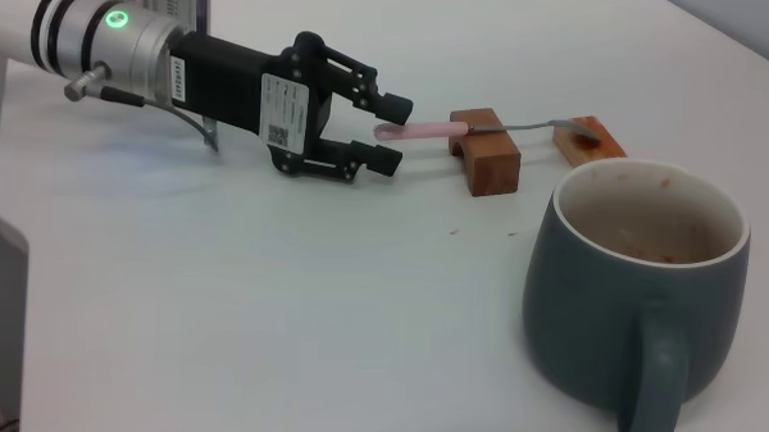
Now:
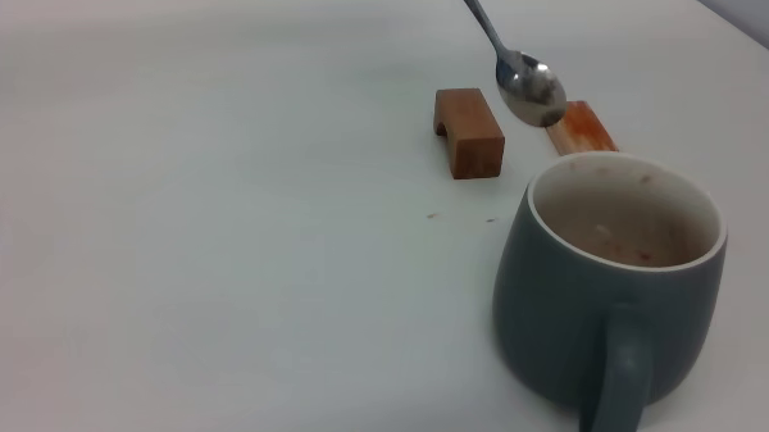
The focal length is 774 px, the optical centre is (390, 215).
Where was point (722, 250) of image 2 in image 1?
[746, 245]
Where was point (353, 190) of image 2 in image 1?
[375, 212]
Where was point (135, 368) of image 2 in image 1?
[177, 392]
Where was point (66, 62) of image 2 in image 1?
[87, 104]
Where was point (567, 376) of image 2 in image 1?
[602, 377]
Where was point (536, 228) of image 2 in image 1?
[565, 233]
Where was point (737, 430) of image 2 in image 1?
out of view
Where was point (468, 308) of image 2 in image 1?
[497, 319]
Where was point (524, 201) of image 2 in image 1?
[550, 210]
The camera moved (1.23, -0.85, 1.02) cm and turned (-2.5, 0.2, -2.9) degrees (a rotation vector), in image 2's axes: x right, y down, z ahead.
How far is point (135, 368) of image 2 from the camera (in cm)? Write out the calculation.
In image 1: (177, 392)
Lens distortion: small
With the camera's turn undone = (177, 392) rotated by (2.5, -0.2, 2.9) degrees = (168, 346)
Shift in x = 168 - 135 = 33 px
Pixels from centre = 168 - 390 = -222 px
Depth = (focal length × move right - pixels from centre × move ahead) / shift = (774 × 1.23 - (-222) × 1.02) / 33 = (952.02 - (-226.44)) / 33 = 1178.46 / 33 = 35.7 cm
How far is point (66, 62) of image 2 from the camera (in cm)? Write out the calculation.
In image 1: (87, 104)
Lens distortion: small
With the camera's turn undone = (87, 104) rotated by (2.5, -0.2, 2.9) degrees = (88, 54)
Shift in x = 88 - 66 = 22 px
Pixels from centre = 88 - 390 = -302 px
Depth = (focal length × move right - pixels from centre × move ahead) / shift = (774 × 1.23 - (-302) × 1.02) / 22 = (952.02 - (-308.04)) / 22 = 1260.06 / 22 = 57.3 cm
